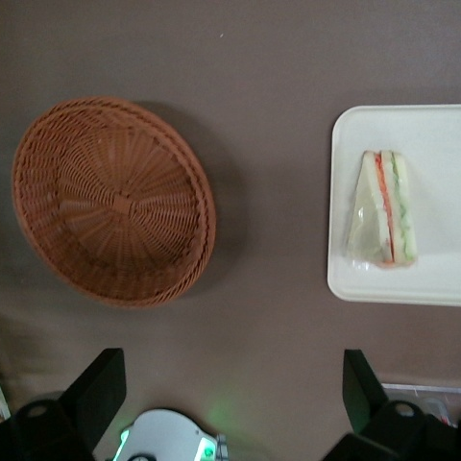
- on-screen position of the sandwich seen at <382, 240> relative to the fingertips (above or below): above
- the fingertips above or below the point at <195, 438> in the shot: above
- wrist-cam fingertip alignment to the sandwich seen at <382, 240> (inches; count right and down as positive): [6.0, 0.0]
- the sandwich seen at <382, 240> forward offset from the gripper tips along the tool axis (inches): 10.8
